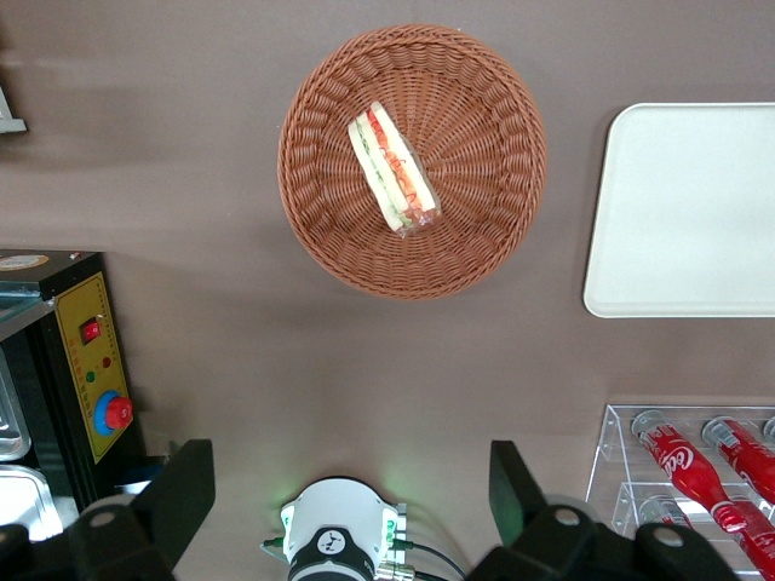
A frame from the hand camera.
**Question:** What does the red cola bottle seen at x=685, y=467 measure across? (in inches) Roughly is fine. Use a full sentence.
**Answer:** The width across the red cola bottle seen at x=685, y=467 works out to 2 in.

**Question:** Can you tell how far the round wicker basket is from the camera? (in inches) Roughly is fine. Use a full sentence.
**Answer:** From the lens, the round wicker basket is about 21 in away.

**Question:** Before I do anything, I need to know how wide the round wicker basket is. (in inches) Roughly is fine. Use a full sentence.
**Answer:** The width across the round wicker basket works out to 11 in.

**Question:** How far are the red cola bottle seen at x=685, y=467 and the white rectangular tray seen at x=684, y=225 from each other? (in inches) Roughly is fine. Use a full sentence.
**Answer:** Taking depth into account, the red cola bottle seen at x=685, y=467 and the white rectangular tray seen at x=684, y=225 are 12 in apart.

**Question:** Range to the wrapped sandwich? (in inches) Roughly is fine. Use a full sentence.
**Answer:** The wrapped sandwich sits 18 in from the camera.

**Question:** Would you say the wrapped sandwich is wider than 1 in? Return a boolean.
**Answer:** True

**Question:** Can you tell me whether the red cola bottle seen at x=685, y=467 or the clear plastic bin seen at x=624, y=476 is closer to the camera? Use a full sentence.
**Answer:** Comparing the red cola bottle seen at x=685, y=467 with the clear plastic bin seen at x=624, y=476, the nearer to the camera is the red cola bottle.

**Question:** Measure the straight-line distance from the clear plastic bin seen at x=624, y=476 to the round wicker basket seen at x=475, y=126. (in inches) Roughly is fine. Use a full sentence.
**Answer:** Taking depth into account, the clear plastic bin seen at x=624, y=476 and the round wicker basket seen at x=475, y=126 are 23 in apart.

